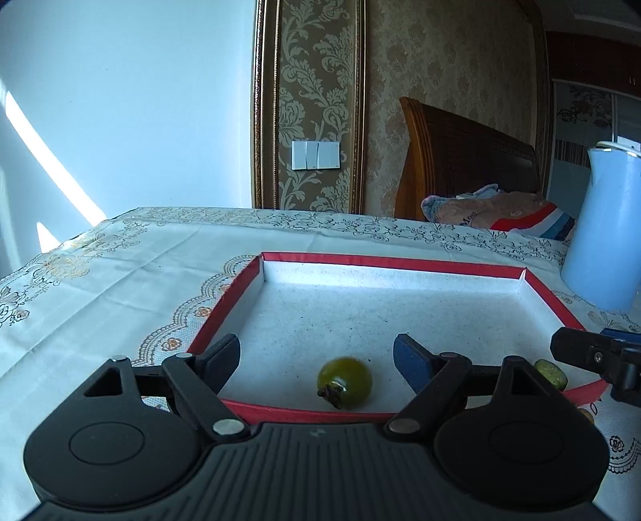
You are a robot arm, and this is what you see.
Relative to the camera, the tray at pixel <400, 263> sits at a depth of 12.2 in.
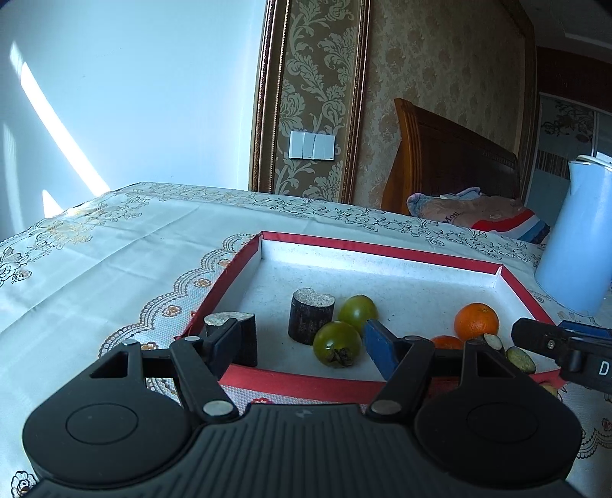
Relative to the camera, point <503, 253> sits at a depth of 17.7 in.
